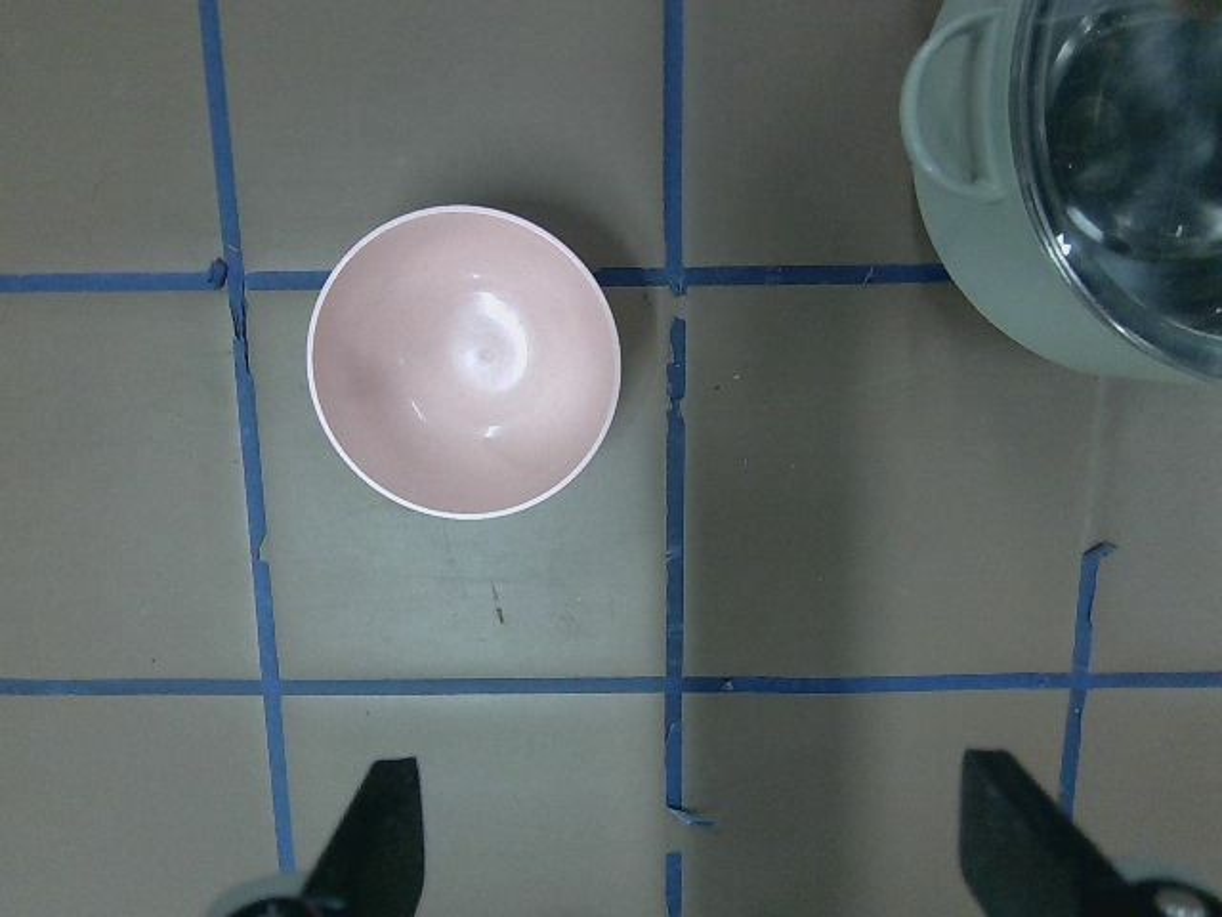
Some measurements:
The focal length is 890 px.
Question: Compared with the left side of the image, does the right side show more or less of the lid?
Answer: more

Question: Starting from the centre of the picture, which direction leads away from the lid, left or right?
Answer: left

